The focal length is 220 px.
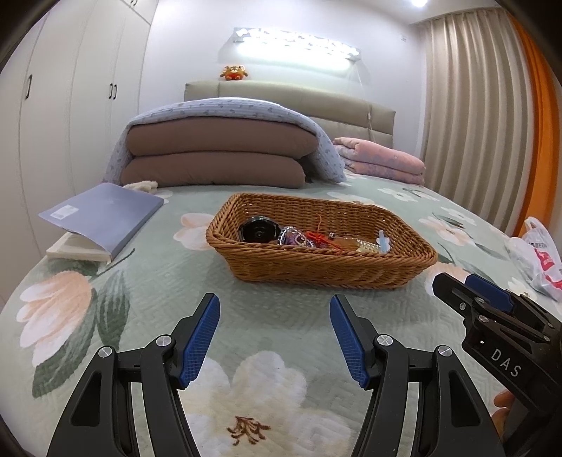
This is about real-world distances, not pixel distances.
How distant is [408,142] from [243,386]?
100.39 inches

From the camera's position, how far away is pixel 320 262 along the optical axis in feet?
0.686

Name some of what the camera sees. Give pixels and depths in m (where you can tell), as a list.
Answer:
- plastic bag (537, 257)
- clear bead bracelet (290, 234)
- black round watch (258, 230): 0.291 m
- brown wicker basket (316, 267)
- blue-grey book (102, 218): 0.293 m

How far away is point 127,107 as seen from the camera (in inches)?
48.94

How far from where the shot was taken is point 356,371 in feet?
0.231

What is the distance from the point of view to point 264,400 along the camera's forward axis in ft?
0.432

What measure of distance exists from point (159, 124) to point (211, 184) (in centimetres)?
26.5

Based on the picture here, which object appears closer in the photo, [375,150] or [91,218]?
[91,218]

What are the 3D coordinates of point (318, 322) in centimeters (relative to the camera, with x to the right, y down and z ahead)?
(4.2, 8.3, 20.8)

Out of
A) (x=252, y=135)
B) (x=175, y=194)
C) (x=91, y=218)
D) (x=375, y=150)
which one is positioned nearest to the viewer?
(x=91, y=218)

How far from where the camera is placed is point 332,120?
159.5 cm

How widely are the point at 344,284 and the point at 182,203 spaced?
0.413m

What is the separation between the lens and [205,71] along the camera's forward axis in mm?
1396

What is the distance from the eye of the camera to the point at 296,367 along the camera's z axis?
16.1cm

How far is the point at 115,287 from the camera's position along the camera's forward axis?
0.693 feet

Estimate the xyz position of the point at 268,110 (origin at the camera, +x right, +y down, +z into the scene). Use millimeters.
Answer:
(-26, -409, 597)

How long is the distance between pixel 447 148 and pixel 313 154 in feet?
5.693
